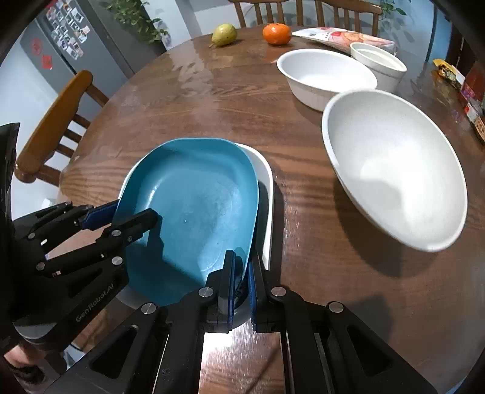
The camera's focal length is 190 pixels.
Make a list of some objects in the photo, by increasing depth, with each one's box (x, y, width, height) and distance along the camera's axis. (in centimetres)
- white tray: [116, 144, 158, 165], 12.5 cm
- white bowl: [277, 49, 100, 62], 19.0 cm

